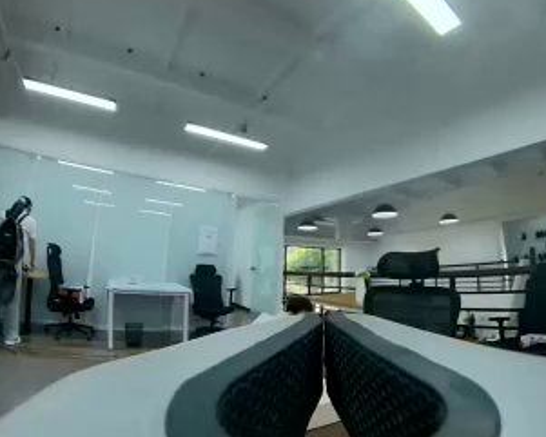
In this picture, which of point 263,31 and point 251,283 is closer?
point 263,31

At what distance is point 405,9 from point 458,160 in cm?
179.2

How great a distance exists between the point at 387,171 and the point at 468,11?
7.170 feet

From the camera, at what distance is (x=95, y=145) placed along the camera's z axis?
153.41 inches

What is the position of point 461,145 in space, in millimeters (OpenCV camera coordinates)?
(2070, -763, 2520)

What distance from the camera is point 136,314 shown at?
12.658ft

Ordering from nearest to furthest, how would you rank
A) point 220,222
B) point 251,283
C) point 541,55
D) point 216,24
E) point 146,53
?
point 541,55, point 216,24, point 146,53, point 220,222, point 251,283

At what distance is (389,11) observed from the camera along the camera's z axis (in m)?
2.30

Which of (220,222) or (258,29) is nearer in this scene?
(258,29)

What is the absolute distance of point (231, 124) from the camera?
4.83m

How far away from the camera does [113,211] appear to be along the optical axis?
3.99 meters

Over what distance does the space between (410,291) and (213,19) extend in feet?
11.02

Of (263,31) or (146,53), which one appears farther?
(146,53)

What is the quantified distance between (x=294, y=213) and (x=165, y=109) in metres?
2.97

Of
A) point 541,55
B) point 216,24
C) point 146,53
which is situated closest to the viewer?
point 541,55

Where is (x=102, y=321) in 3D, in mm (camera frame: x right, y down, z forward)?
(-2475, 1533, 3710)

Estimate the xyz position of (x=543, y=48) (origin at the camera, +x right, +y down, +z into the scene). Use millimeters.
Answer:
(2754, -1693, 1665)

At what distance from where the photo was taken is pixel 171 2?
96.77 inches

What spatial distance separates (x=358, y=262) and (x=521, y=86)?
492.6cm

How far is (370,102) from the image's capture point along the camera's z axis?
3757 millimetres

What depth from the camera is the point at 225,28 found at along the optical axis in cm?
283.4

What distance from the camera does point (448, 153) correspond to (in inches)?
104.20

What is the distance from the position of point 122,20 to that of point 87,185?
2380 millimetres
